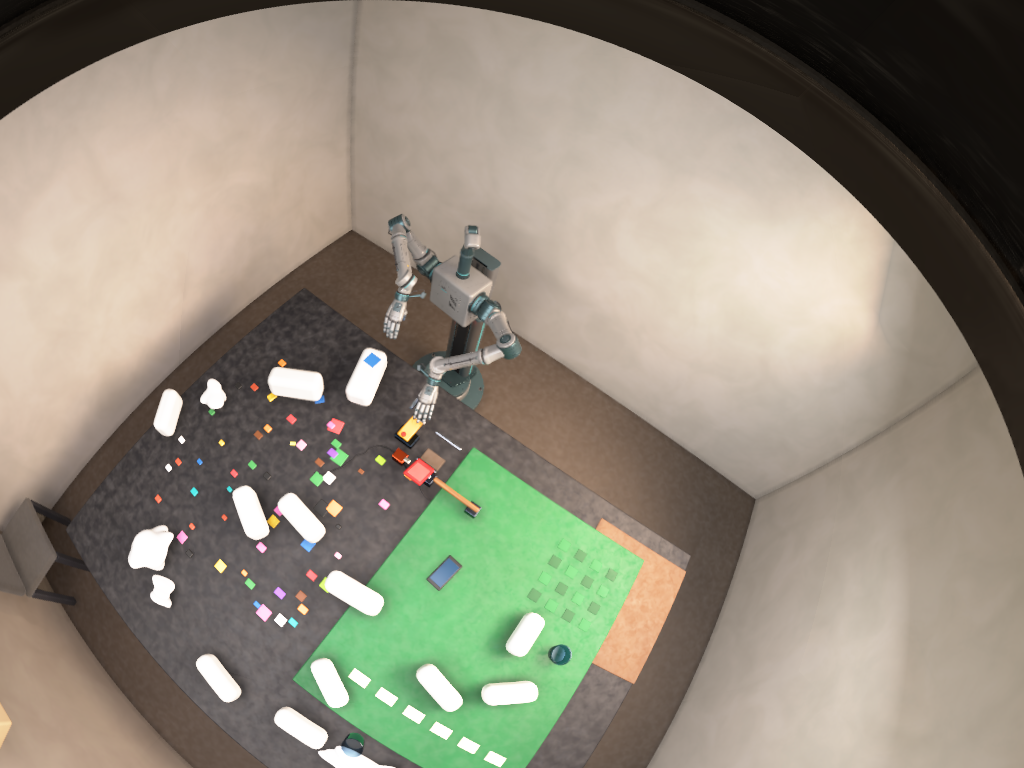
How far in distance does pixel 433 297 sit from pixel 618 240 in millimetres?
1094

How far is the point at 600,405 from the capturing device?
3189 mm

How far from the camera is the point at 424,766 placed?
117.7 cm

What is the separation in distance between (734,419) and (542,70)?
250.2 centimetres

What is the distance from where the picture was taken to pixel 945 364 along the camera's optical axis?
1.46 metres

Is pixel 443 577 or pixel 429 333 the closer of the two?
pixel 443 577

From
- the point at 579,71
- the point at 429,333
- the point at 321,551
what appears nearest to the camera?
the point at 321,551

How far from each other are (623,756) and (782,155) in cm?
344.6

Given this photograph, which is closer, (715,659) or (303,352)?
(303,352)

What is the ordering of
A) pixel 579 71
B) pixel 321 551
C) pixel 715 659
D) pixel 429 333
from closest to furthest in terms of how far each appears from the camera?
pixel 321 551 → pixel 579 71 → pixel 715 659 → pixel 429 333

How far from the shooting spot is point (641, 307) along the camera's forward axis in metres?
2.52

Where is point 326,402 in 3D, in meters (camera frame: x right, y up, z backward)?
(-0.894, -0.089, -1.911)

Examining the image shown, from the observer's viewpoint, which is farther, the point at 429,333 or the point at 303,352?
the point at 429,333

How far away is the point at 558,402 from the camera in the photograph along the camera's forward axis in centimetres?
311.4

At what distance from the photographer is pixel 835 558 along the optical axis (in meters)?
1.80

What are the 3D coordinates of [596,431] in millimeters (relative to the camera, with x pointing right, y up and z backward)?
(621, -349, -3062)

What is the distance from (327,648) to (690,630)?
7.651 feet

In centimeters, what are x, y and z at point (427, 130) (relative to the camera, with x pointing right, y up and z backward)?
(-55.1, 165.3, -238.9)

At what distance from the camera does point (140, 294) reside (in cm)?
187.0

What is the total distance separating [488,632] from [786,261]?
7.333 ft

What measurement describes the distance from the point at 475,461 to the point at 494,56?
2129 mm

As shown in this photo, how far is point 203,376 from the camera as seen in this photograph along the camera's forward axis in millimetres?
1793

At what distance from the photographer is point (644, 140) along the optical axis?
178.5 cm
